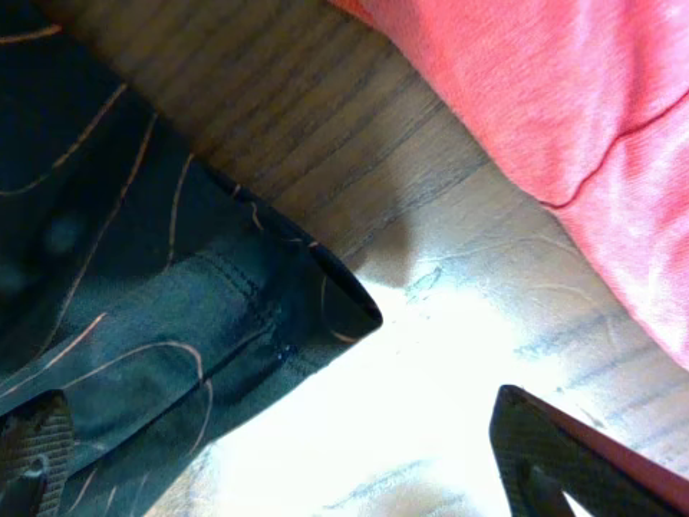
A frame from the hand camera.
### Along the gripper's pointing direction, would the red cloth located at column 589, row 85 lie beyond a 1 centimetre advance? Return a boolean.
True

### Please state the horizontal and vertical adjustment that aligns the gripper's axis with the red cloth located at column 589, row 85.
Right 6.2 centimetres and up 6.4 centimetres.

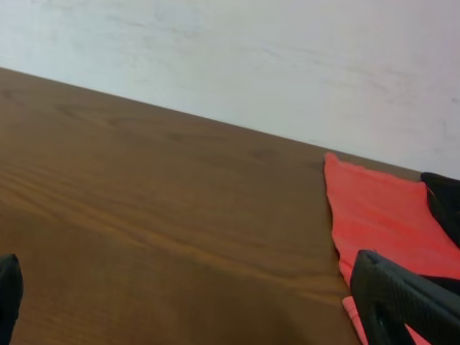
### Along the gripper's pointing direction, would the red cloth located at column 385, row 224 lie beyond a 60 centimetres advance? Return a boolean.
False

